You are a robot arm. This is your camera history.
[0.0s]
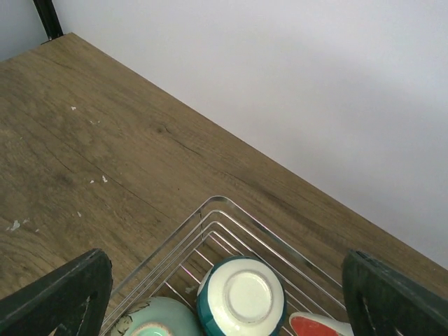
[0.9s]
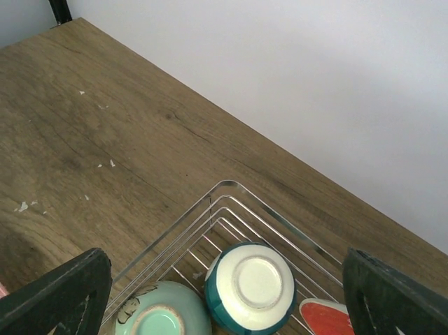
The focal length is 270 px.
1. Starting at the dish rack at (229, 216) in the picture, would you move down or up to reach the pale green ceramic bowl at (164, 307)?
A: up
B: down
B
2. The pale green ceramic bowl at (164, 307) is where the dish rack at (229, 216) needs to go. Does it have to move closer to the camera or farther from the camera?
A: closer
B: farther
A
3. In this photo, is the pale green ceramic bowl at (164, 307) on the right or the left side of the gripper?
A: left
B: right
A
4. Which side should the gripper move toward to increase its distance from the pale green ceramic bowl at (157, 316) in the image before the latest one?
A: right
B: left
A
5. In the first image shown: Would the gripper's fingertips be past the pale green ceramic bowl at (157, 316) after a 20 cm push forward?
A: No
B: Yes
B
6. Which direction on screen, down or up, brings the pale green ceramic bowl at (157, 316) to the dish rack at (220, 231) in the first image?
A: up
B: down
A
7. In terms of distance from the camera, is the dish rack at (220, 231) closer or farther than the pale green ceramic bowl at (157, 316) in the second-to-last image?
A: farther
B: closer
A
